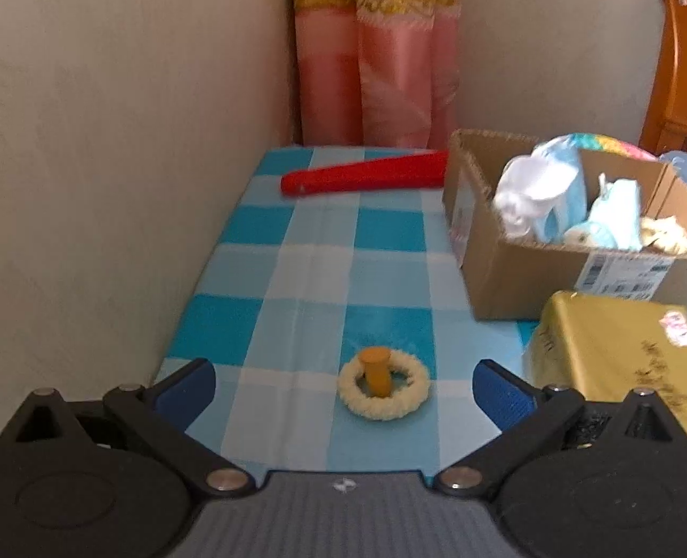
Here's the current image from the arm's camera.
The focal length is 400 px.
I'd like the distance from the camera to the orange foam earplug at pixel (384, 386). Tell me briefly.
19.7 centimetres from the camera.
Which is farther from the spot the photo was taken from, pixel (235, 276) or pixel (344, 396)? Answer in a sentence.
Pixel (235, 276) lies farther out.
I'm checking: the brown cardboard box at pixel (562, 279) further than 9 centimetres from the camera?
yes
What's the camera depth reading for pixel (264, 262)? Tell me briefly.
Estimated at 29.2 centimetres.
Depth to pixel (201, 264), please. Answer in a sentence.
It's 28.2 centimetres away.
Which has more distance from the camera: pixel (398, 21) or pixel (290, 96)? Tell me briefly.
Looks like pixel (290, 96).
